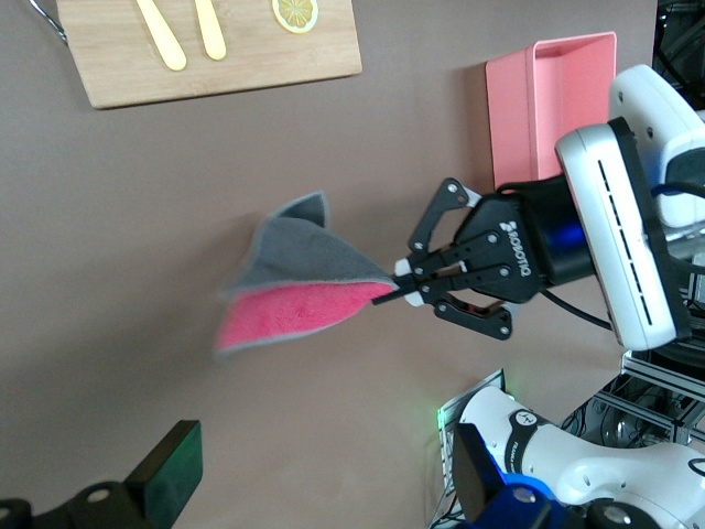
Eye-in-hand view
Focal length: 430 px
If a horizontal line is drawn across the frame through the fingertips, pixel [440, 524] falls below it.
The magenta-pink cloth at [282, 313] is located 194 mm from the end effector's fingertips.
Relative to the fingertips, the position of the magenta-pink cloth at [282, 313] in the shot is higher.
